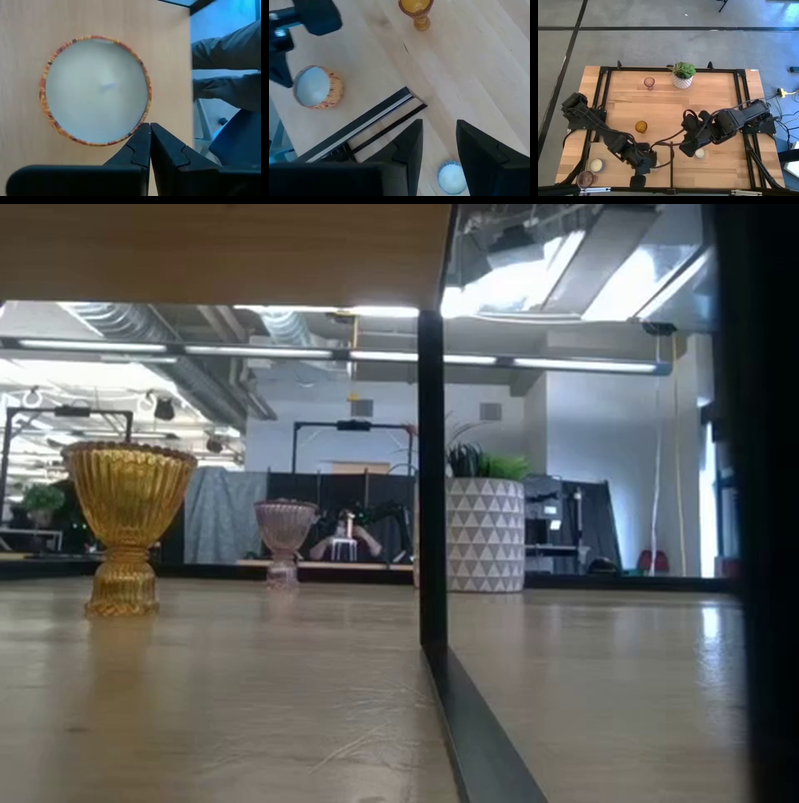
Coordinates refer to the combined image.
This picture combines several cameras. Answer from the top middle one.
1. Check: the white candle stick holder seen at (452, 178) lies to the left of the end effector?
No
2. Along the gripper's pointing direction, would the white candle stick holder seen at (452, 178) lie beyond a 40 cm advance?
No
